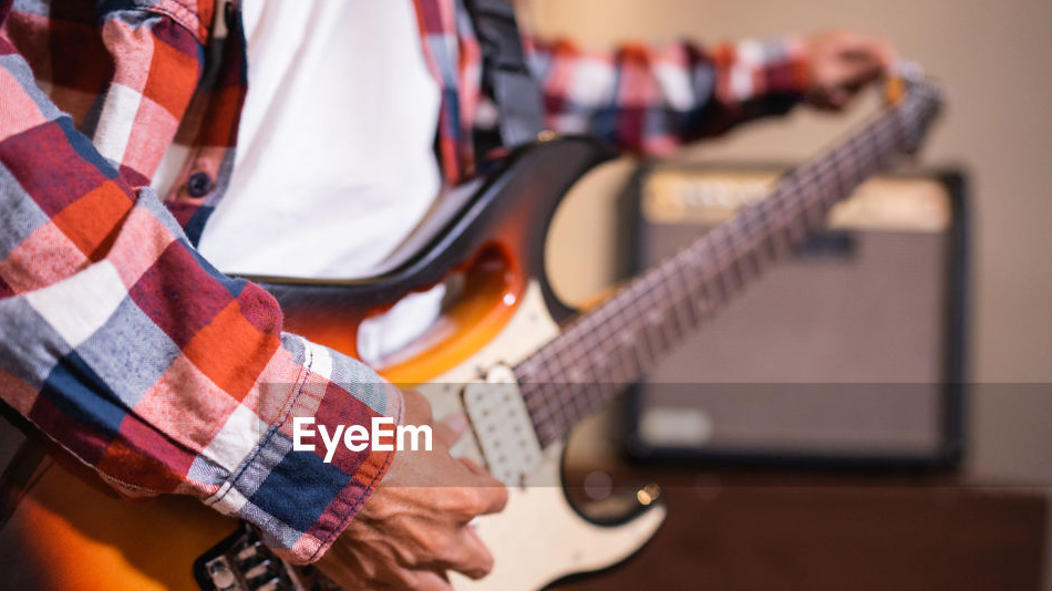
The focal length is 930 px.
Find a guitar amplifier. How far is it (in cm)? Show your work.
Pixel: (812, 330)
Endpoints: (631, 390), (962, 312)
Apparent size = sqrt((962 - 631)^2 + (390 - 312)^2) = 340 px
Real size ≈ 42.4 cm
Depth = focal length * real size / apparent size = 930 * 42.4 / 340 = 116.0 cm
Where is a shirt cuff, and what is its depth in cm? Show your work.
Pixel: (306, 453)
Endpoints: (278, 547), (346, 356)
Apparent size = sqrt((346 - 278)^2 + (547 - 356)^2) = 203 px
Real size ≈ 9.5 cm
Depth = focal length * real size / apparent size = 930 * 9.5 / 203 = 43.5 cm
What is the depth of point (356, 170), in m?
0.578
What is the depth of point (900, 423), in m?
1.160
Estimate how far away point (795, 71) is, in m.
0.912
